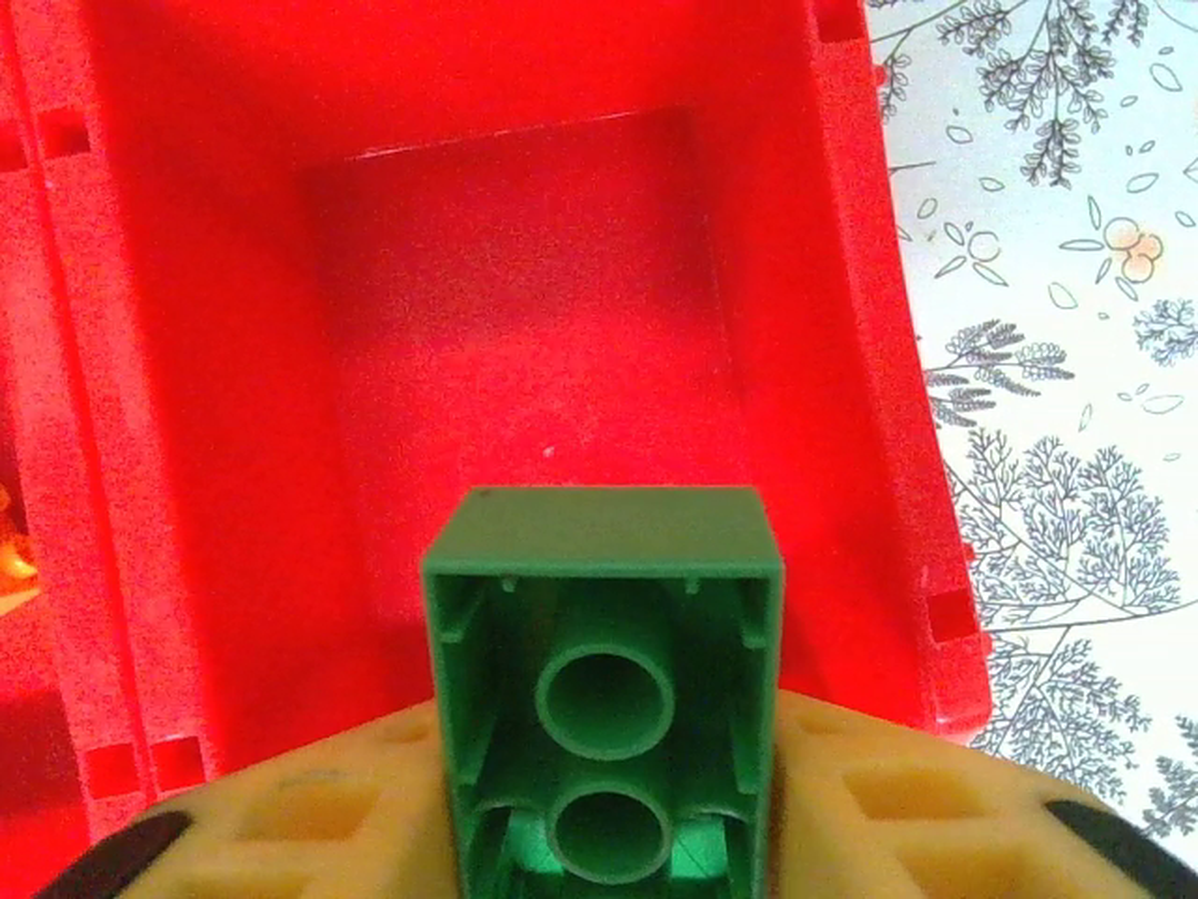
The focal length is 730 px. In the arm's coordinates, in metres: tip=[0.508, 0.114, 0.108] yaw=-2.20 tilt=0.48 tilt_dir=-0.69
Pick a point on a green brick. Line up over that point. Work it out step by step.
Green brick: pixel (599, 618)
Going straight down, the gripper lands at: (613, 727)
Error right in the picture ≈ -0.003 m
Error up in the picture ≈ 0.019 m
Picture right, in the arm's axes = (cos(yaw), sin(yaw)) = (cos(-2.20), sin(-2.20)) = (-0.589, -0.808)
Picture up, in the arm's axes = (-sin(yaw), cos(yaw)) = (0.808, -0.589)
Move = error right * picture right + error up * picture up = -0.003 * (-0.589, -0.808) + 0.019 * (0.808, -0.589) = (0.017, -0.009) m
New position = tip + move = (0.508, 0.114) + (0.017, -0.009) = (0.525, 0.105) m
Length of the move = sqrt(0.017^2 + (-0.009)^2) = 0.019 m
Lined up already (within 0.02 m)? 0.019 < 0.02, so yes
